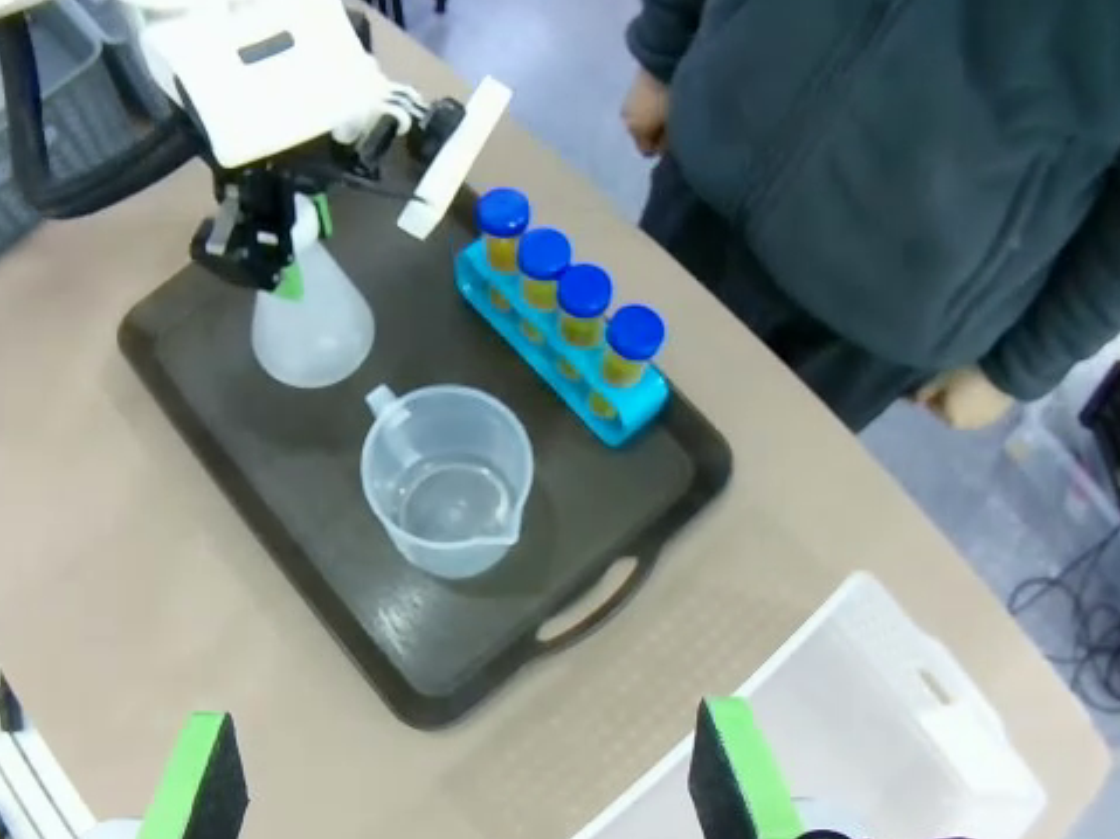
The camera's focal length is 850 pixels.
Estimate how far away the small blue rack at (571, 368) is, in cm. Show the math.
True size ≈ 17.6 cm
Opposite edges: (469, 245), (647, 424)
Apparent size = √((647 - 469)² + (424 - 245)²) = 252 px
Depth = focal length · true size / apparent size = 850 · 17.6 / 252 = 59.4 cm
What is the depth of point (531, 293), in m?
0.55
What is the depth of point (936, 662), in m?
0.47
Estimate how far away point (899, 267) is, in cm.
54.6
